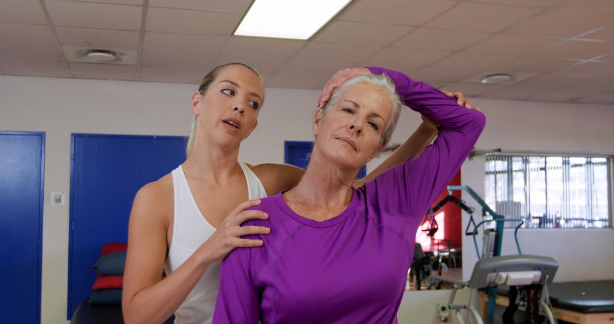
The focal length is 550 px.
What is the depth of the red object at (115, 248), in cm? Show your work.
Opposite edges: (101, 249), (127, 244)
Real span ≈ 26.2 cm
Apparent span = √((127 − 101)² + (249 − 244)²) = 26 px
Distance from the camera = focal length × real span / apparent span = 550 × 26.2 / 26 = 554.2 cm
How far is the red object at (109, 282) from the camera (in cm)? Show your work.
Opposite edges: (94, 283), (123, 283)
Real span ≈ 25.6 cm
Apparent span = 123 − 94 = 29 px
Distance from the camera = focal length × real span / apparent span = 550 × 25.6 / 29 = 485.5 cm
